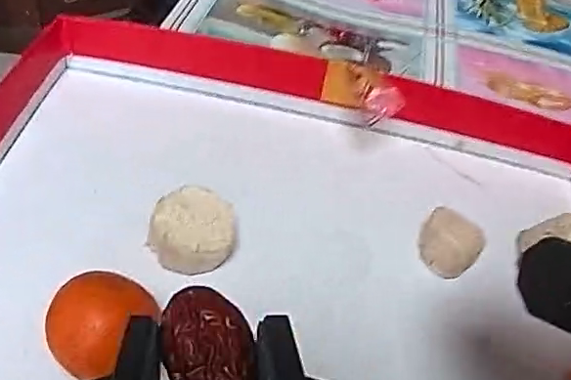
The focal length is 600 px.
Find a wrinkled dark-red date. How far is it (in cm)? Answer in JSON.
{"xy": [206, 341], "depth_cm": 11.4}
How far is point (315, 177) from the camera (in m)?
0.240
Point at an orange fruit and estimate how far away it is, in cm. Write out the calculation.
Location: (92, 306)
Edge pixels: (58, 360), (130, 279)
Span in pixels = sqrt((130 - 58)^2 + (360 - 279)^2) = 108 px
Physical span: about 3.0 cm
Distance = focal length * physical span / span in pixels = 600 * 3.0 / 108 = 16.7 cm
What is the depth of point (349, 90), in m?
0.248
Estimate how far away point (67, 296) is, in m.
0.161
